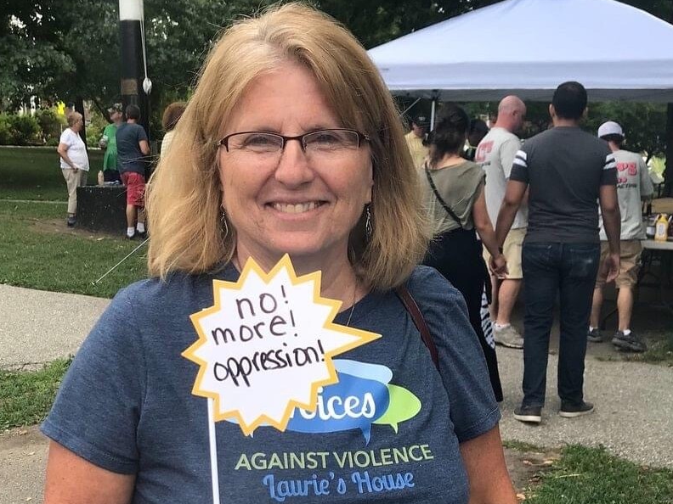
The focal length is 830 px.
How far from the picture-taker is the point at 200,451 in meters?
1.36

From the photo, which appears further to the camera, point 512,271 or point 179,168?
point 512,271

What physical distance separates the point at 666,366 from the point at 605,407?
51.3 inches

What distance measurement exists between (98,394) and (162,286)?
0.76 feet

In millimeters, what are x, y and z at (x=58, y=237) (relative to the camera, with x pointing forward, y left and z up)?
(11672, 3963, 212)

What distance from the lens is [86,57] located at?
20418mm

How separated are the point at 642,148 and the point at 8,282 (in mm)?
25661

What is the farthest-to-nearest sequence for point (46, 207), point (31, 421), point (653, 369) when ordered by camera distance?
point (46, 207) > point (653, 369) > point (31, 421)

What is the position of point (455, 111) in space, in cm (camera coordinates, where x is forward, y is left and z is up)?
(488, -69, 82)

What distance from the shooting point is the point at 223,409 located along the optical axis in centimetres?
129

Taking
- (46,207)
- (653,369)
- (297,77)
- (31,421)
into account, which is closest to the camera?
(297,77)

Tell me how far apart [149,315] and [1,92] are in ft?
62.1

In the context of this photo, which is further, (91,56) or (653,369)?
(91,56)

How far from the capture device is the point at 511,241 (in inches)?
277

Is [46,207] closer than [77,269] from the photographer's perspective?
No

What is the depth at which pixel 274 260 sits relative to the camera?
5.11 ft

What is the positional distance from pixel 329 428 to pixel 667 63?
6.13m

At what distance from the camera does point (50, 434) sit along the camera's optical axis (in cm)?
134

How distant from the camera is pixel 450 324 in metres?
1.62

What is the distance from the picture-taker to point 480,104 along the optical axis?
2551 centimetres

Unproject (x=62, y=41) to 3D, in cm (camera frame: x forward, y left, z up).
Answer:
(2060, 685, 527)

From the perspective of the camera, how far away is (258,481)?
4.41 ft

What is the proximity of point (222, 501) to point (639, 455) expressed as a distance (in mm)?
3728
